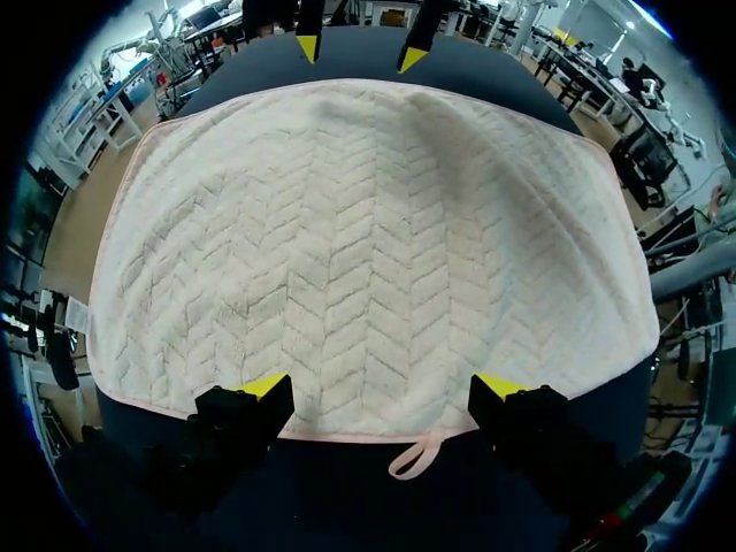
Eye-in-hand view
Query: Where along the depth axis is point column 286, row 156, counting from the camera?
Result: About 16.1 cm
